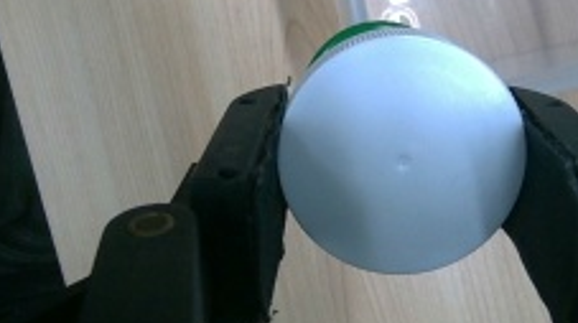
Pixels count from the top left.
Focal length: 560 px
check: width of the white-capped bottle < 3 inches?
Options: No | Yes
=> Yes
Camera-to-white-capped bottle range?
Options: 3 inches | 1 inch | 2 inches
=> 3 inches
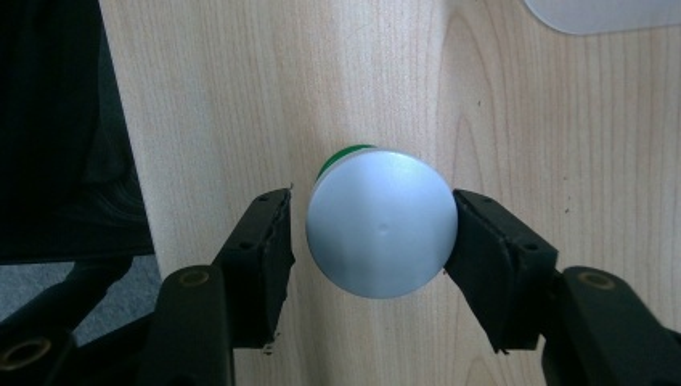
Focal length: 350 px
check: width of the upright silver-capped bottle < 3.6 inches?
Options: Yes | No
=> Yes
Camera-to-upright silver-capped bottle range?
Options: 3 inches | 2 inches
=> 3 inches
